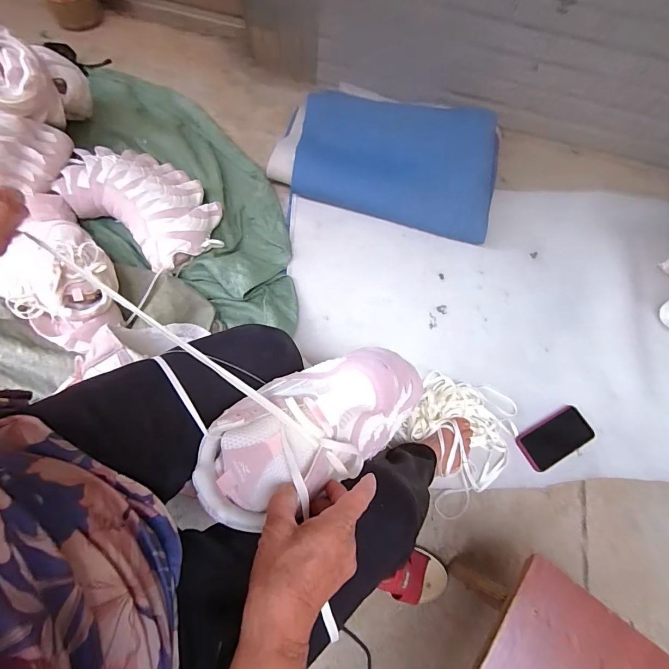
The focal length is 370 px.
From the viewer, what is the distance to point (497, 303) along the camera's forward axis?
3.073ft

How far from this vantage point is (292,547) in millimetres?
267

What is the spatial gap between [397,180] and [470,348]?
1.601 feet

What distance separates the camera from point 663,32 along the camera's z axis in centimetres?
84.7

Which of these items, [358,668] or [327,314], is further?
[327,314]

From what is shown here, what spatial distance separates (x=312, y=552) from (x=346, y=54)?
1.298 metres

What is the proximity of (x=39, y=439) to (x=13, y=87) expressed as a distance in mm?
847

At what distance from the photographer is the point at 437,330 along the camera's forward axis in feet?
2.938

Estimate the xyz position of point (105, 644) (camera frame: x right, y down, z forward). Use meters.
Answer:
(-0.151, 0.205, 0.247)

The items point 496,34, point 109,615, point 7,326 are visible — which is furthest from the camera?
point 496,34

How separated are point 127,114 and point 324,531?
1.240 m

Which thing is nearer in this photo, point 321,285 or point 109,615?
point 109,615

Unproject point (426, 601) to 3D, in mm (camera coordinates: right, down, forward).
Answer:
(164, 477, 669)

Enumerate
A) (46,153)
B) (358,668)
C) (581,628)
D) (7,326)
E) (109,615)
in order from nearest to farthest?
(109,615)
(581,628)
(358,668)
(7,326)
(46,153)

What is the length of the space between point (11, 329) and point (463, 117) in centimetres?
116.5

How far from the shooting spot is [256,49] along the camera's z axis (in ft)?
3.965

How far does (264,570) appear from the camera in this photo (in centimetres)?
26.0

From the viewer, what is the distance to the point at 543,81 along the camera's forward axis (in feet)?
3.337

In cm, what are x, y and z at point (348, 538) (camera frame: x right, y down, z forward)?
(1.1, 15.3, 28.1)

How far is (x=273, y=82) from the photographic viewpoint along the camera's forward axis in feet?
3.888

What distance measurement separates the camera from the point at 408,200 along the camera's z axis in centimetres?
99.9

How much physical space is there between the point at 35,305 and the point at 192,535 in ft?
2.122

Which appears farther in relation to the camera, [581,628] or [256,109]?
[256,109]
